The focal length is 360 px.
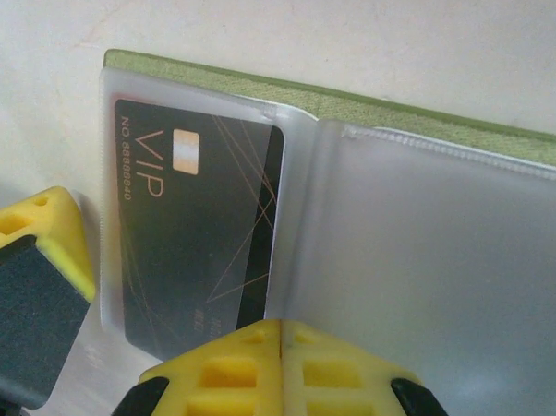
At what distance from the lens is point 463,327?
0.08 meters

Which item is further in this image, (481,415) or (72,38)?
(72,38)

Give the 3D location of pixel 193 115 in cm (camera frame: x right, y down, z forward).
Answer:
(-2.3, -2.5, 9.7)

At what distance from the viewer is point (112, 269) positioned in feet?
0.43

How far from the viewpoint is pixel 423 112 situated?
0.08 m

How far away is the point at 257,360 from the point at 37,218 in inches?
3.39

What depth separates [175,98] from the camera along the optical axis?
0.326 ft

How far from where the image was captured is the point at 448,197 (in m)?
0.08

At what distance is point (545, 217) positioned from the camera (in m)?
0.07

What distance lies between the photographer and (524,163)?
0.07m

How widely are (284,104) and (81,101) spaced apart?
80mm

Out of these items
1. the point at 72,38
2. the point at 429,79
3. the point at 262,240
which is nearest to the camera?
the point at 429,79

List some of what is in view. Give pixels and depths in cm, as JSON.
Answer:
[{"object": "black card", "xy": [194, 236], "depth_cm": 10.7}, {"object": "open card holder", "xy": [397, 112], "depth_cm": 7.9}]

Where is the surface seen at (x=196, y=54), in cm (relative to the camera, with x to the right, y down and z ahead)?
(-2.3, -4.3, 10.0)

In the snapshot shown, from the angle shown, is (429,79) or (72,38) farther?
(72,38)

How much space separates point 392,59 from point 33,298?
11.4 cm

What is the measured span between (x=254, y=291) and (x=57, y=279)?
6.1cm

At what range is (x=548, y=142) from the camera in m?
0.07
